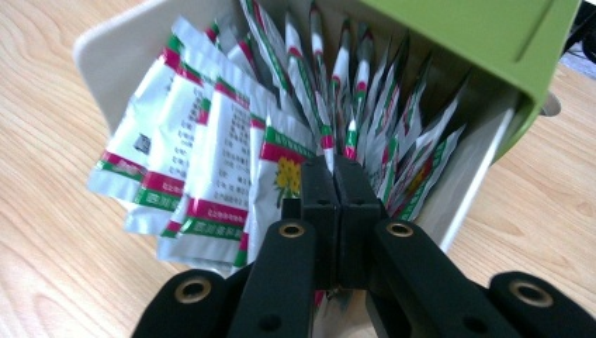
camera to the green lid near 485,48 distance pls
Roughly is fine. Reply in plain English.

Depth: 11cm.

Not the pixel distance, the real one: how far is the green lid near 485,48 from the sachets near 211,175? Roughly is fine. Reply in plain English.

That's roughly 11cm.

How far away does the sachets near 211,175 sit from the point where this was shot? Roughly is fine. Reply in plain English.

The camera is 12cm from the sachets near 211,175.

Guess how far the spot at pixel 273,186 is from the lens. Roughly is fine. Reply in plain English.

Roughly 13cm from the viewpoint.

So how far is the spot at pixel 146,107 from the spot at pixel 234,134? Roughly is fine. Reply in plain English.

Estimated: 4cm.

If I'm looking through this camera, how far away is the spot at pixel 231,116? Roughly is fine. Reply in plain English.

It's 13cm away.

